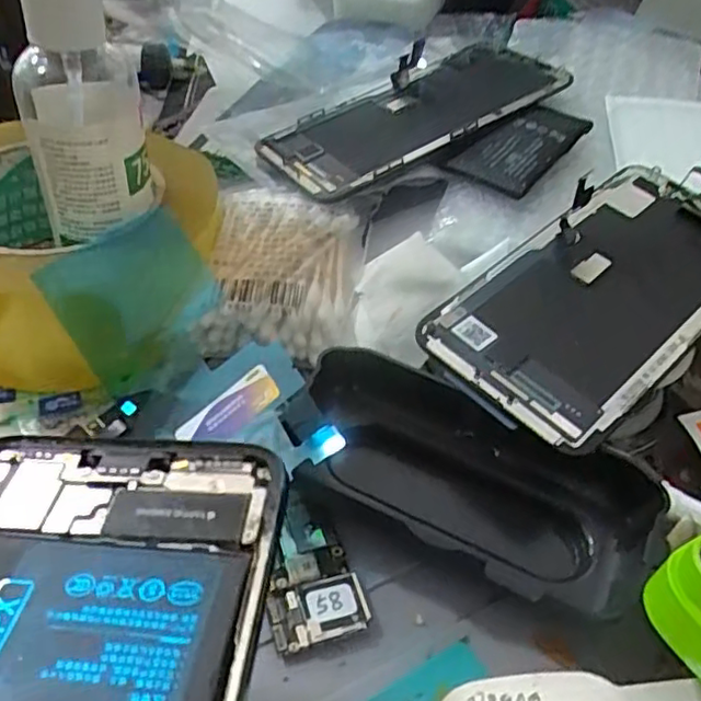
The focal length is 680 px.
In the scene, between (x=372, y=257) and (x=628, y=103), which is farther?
(x=628, y=103)

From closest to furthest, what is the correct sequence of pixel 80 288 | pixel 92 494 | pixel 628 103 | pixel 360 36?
pixel 92 494, pixel 80 288, pixel 628 103, pixel 360 36

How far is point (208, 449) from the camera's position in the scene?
14.4 centimetres

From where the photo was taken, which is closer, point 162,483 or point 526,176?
point 162,483

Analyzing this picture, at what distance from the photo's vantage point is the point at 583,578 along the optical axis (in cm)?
19.7

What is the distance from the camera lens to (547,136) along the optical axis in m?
0.30

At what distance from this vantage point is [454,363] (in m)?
0.22

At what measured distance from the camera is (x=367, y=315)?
0.26m

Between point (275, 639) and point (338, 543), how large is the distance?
0.03m

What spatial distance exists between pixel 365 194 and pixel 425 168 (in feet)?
0.10

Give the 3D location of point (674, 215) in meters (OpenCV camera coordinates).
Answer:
(0.127, -0.053, 0.269)

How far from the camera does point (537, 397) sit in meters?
0.21

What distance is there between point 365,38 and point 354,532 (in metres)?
0.31

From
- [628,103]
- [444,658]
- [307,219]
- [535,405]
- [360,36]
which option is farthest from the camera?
[360,36]

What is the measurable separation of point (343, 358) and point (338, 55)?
240 mm

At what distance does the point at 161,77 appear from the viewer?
40.2 cm

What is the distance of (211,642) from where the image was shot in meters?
0.11

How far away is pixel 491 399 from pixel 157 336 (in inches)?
4.63

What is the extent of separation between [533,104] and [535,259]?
0.10m

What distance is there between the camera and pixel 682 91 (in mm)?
329

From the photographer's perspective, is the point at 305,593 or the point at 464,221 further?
the point at 464,221

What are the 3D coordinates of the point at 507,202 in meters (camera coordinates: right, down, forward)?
(0.065, -0.062, 0.283)

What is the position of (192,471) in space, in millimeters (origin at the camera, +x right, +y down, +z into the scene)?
(-33, 25, 142)
